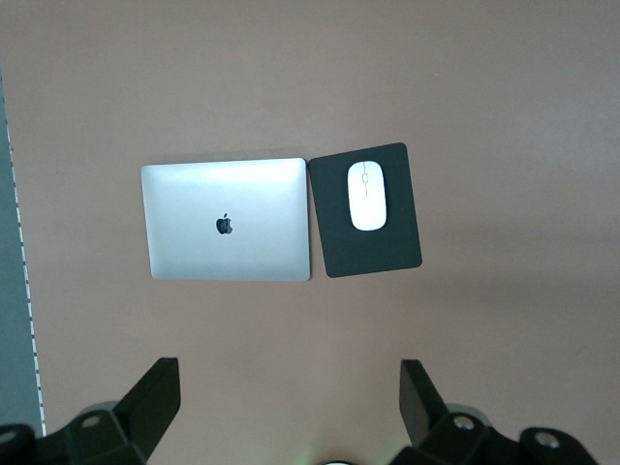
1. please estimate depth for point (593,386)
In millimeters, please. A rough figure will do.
About 617 millimetres from the camera.
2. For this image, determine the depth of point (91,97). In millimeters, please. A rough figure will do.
I'd say 676 millimetres.
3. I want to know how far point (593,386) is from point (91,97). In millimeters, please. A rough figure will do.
The distance is about 1003 millimetres.
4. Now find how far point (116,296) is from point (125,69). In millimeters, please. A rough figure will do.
423 millimetres or so.
